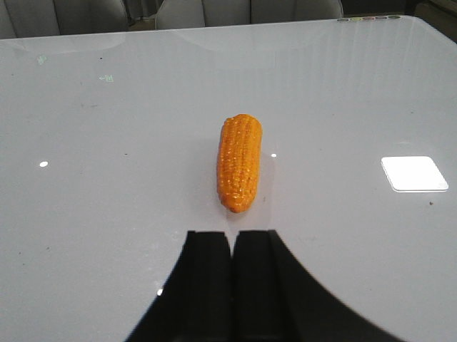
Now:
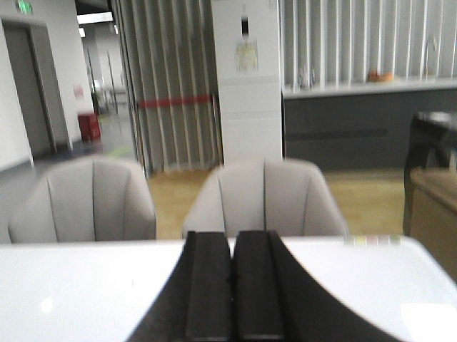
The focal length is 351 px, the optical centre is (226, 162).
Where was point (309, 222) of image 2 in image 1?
[300, 12]
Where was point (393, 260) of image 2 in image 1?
[390, 28]
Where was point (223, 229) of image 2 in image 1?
[203, 25]
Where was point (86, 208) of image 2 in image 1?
[48, 13]
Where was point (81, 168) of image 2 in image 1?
out of view
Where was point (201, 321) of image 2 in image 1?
on the gripper
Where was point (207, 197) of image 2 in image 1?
out of view
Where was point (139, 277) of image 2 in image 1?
[109, 54]
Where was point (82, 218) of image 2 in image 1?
[46, 25]
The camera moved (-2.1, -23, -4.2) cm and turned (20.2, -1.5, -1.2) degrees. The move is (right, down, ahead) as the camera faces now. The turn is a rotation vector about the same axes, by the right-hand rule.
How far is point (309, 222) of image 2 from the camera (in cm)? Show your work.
Same point in image 1: (300, 12)
Lens distortion: small
Without the rotation = (300, 12) rotated by (-20.2, 1.5, 1.2) degrees = (305, 145)
Parallax in y = 145 − 222 = -77 px
Pixels from centre = 145 − 162 = -17 px
Depth = (focal length × move down − pixels from centre × move ahead) / parallax = (351 × (-23) − (-17) × (-4.2)) / (-77) = (-8073 − 71.4) / (-77) = -8144.4 / (-77) = 105.8 cm
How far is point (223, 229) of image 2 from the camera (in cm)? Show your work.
Same point in image 1: (203, 25)
Lens distortion: small
Without the rotation = (203, 25) rotated by (-20.2, 1.5, 1.2) degrees = (215, 155)
Parallax in y = 155 − 229 = -74 px
Pixels from centre = 155 − 162 = -7 px
Depth = (focal length × move down − pixels from centre × move ahead) / parallax = (351 × (-23) − (-7) × (-4.2)) / (-74) = (-8073 − 29.4) / (-74) = -8102.4 / (-74) = 109.5 cm
